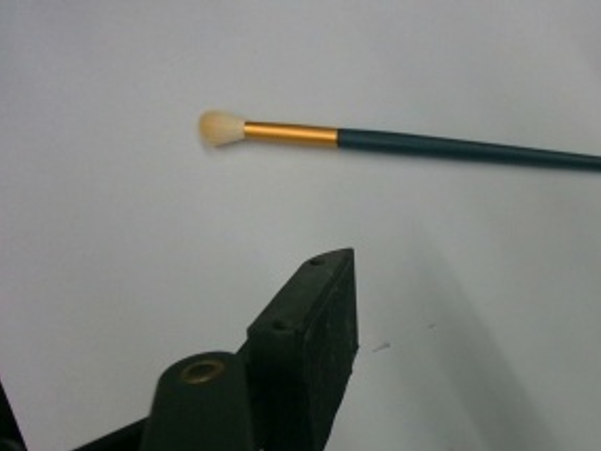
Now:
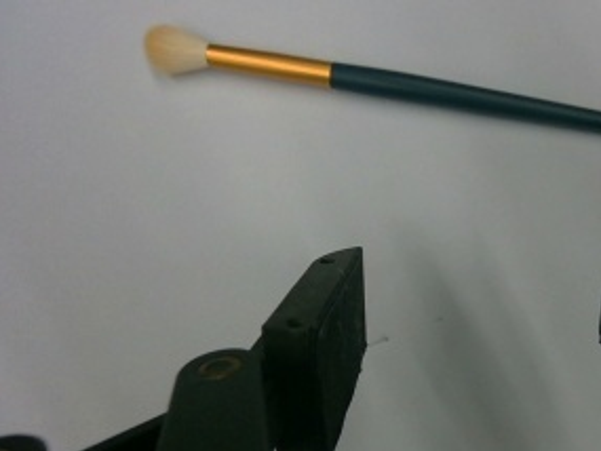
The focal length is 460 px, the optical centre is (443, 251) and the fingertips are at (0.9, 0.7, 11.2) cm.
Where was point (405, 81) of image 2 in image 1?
[396, 138]
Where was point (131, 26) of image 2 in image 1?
[189, 111]
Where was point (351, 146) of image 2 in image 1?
[354, 190]
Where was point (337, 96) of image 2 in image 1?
[342, 154]
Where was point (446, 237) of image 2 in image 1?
[433, 255]
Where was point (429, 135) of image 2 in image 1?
[416, 178]
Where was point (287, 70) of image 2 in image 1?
[304, 136]
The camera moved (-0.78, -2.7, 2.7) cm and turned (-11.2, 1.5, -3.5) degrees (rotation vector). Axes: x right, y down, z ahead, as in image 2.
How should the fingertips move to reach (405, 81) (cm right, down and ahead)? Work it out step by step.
In image 1: (396, 138)
Lens distortion: small
Without the rotation = (396, 138) rotated by (11.2, -1.5, 3.5) degrees = (390, 33)
Parallax in y = 33 - 81 = -48 px
Pixels from centre = 33 - 251 = -218 px
Depth = (focal length · move down - pixels from centre · move ahead) / parallax = (460 · (-2.7) - (-218) · 2.7) / (-48) = (-1242 - (-588.6)) / (-48) = -653.4 / (-48) = 13.6 cm
Right of the camera = (x - centre x) · depth / focal length = (405 - 443) · 13.6 / 460 = -1.1 cm
Down from the camera = (y - centre y) · depth / focal length = (81 - 251) · 13.6 / 460 = -5.0 cm
From the fingertips = (right, down, depth) - fingertips = (-1.1, -5.0, 13.6) - (0.9, 0.7, 11.2) = (-2.0, -5.7, 2.4) cm
Between the fingers? no
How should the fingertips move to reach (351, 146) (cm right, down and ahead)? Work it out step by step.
In image 1: (354, 190)
Lens distortion: small
Without the rotation = (354, 190) rotated by (11.2, -1.5, 3.5) degrees = (344, 88)
Parallax in y = 88 - 146 = -58 px
Pixels from centre = 88 - 251 = -163 px
Depth = (focal length · move down - pixels from centre · move ahead) / parallax = (460 · (-2.7) - (-163) · 2.7) / (-58) = (-1242 - (-440.1)) / (-58) = -801.9 / (-58) = 13.8 cm
Right of the camera = (x - centre x) · depth / focal length = (351 - 443) · 13.8 / 460 = -2.8 cm
Down from the camera = (y - centre y) · depth / focal length = (146 - 251) · 13.8 / 460 = -3.1 cm
From the fingertips = (right, down, depth) - fingertips = (-2.8, -3.1, 13.8) - (0.9, 0.7, 11.2) = (-3.7, -3.8, 2.6) cm
Between the fingers? no
